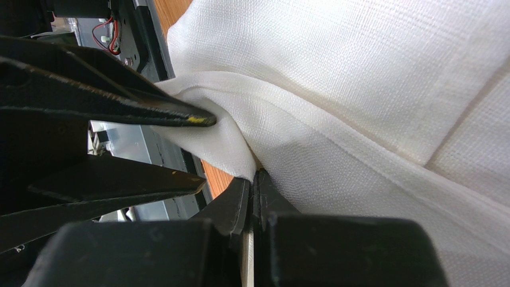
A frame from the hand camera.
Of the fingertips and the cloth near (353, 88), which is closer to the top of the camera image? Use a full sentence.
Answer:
The cloth near (353, 88) is closer to the top edge than the fingertips.
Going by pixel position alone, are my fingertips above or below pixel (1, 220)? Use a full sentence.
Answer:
In the photo, the fingertips are above pixel (1, 220).
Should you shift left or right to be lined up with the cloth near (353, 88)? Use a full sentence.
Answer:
To grasp the cloth, the jaws have to slide right.
